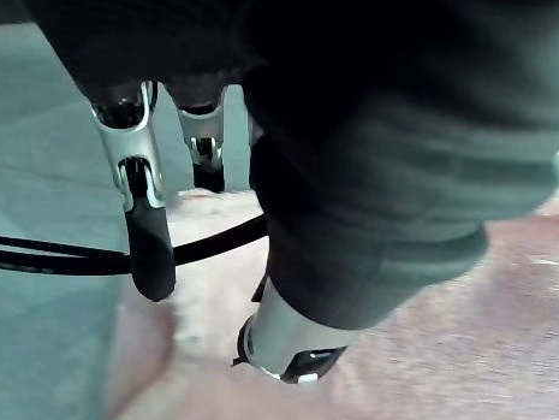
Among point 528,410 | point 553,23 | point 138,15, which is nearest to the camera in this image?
point 553,23

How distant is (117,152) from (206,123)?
0.075 metres

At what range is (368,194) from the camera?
58 mm

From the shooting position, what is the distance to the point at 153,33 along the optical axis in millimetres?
68

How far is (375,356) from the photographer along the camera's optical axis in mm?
208

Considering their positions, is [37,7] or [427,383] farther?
[427,383]

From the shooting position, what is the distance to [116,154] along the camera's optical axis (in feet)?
0.351

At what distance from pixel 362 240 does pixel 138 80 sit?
5.9 cm

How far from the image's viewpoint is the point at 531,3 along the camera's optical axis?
0.043 m

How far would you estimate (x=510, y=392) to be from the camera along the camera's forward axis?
0.199 metres

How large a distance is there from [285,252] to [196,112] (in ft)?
0.373

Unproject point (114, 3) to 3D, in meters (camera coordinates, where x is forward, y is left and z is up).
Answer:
(0.063, 0.028, 0.035)

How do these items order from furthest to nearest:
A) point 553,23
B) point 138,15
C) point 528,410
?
point 528,410 > point 138,15 > point 553,23

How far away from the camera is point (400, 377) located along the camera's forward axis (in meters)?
0.204

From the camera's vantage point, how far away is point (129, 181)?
113 millimetres

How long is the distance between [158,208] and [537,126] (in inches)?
3.99

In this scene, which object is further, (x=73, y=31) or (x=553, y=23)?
(x=73, y=31)

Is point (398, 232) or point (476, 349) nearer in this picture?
point (398, 232)

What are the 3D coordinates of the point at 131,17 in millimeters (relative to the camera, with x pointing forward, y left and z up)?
(65, 26, 34)

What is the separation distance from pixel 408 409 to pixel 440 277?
6.74 inches

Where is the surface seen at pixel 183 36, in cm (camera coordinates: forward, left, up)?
(6.7, 1.8, 3.1)

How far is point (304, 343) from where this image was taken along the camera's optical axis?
92 mm
